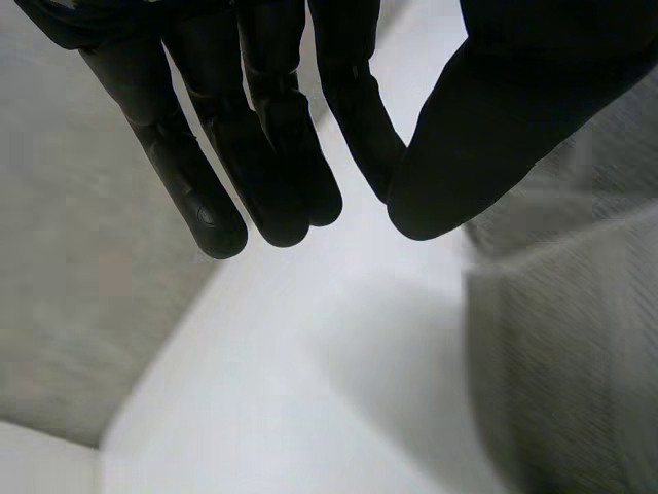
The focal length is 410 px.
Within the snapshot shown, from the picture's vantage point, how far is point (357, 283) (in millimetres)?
362

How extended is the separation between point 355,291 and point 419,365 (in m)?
0.108

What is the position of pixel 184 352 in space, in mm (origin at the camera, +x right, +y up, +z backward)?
(-203, -143, -563)

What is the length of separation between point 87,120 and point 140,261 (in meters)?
0.209

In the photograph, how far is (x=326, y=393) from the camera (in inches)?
12.21

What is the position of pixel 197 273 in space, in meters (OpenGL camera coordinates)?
(-0.215, -0.037, -0.655)

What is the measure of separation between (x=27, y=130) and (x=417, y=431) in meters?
0.587

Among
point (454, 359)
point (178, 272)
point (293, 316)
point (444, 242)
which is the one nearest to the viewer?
point (454, 359)

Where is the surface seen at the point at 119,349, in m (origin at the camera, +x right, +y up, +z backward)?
(-0.323, -0.152, -0.616)

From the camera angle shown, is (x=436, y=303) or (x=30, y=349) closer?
(x=436, y=303)

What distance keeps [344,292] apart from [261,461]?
15.4cm

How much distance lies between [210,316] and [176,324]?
0.387 ft

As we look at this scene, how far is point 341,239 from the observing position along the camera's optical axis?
1.397ft

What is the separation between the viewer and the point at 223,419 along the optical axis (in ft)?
1.281

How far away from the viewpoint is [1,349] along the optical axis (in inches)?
21.39

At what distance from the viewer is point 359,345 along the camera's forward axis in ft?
1.033

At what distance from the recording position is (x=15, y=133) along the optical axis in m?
0.513

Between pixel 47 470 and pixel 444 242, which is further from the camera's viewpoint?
pixel 47 470

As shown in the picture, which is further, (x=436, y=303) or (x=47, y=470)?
(x=47, y=470)

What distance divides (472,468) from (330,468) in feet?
0.331

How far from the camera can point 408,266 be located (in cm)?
32.5

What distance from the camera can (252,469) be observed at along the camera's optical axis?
320mm

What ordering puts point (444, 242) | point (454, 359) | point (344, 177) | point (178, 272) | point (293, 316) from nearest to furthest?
point (454, 359), point (444, 242), point (293, 316), point (344, 177), point (178, 272)
